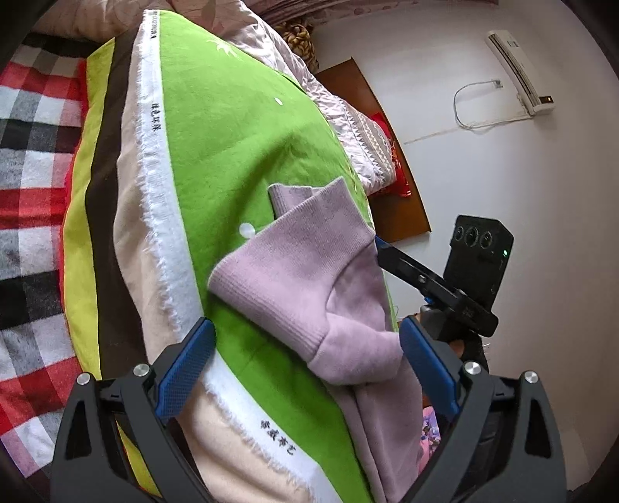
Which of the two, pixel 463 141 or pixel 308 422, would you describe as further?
pixel 463 141

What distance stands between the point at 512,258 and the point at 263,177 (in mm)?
1981

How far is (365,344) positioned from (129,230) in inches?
5.54

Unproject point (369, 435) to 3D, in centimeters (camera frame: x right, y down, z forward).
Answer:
(4.9, 14.1, 14.5)

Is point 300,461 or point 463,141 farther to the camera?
point 463,141

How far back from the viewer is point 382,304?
224mm

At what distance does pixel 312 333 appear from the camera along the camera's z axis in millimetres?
111

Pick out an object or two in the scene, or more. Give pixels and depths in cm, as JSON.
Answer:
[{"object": "green blanket", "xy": [232, 128], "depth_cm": 14.0}]

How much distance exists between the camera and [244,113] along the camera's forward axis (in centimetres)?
15.4

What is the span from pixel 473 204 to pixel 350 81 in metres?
1.280

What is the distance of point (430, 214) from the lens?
4.975 ft

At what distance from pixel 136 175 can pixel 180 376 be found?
97mm

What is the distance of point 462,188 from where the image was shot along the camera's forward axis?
139.8cm

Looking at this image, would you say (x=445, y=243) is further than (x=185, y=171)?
Yes

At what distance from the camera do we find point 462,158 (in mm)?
1353

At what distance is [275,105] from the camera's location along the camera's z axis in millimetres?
192

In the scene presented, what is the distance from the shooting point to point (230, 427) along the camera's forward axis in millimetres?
82

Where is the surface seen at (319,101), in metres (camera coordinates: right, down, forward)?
(0.064, -0.818, 1.078)
